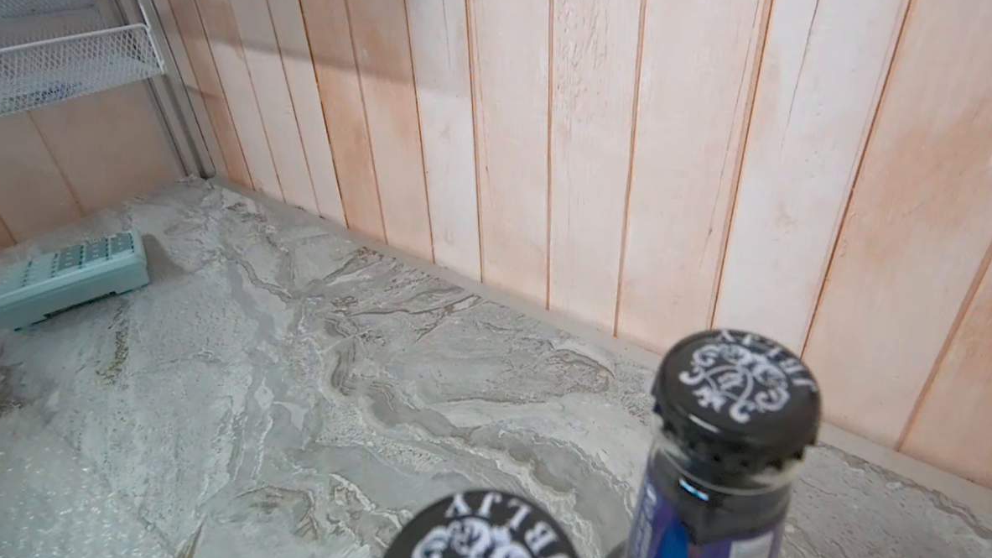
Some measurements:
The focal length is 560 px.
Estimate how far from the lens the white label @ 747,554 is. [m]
It's roughly 0.103 metres from the lens.
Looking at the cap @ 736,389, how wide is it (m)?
Best guess: 0.027 metres.
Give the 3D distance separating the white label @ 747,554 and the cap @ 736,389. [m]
~0.030 metres
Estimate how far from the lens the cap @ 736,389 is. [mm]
The camera is 96 millimetres from the cap @ 736,389.
